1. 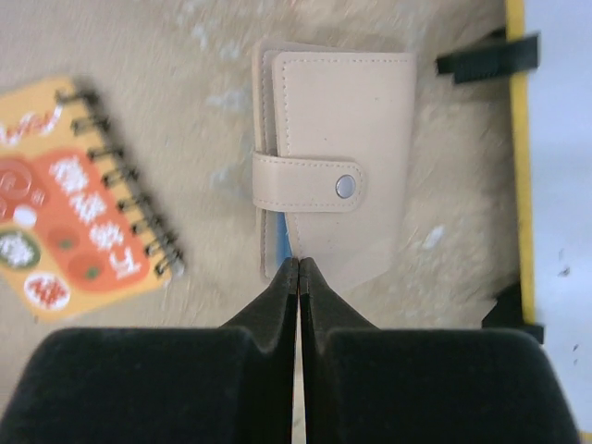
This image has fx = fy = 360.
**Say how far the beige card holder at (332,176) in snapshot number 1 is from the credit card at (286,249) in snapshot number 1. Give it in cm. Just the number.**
3.9

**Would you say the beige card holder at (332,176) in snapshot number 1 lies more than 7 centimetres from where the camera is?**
yes

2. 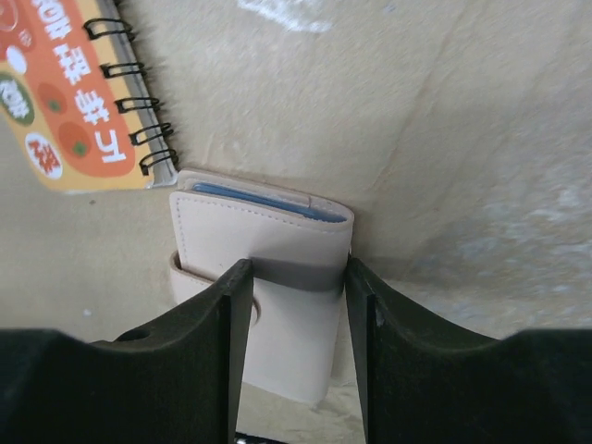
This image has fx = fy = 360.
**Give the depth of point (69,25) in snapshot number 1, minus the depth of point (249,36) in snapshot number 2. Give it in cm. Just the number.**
3.1

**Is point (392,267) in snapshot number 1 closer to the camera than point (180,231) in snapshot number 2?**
no

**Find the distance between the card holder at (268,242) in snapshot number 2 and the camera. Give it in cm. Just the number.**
14.3

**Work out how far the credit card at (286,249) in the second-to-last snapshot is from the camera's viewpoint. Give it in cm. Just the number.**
16.3

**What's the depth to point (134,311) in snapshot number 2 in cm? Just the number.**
21.8

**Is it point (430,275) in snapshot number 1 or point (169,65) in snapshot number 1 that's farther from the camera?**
point (430,275) in snapshot number 1

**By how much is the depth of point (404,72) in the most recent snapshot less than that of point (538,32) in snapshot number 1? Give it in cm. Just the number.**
3.4

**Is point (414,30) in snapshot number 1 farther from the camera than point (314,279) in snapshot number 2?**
yes

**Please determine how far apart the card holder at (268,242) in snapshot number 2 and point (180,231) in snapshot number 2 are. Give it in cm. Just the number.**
4.2

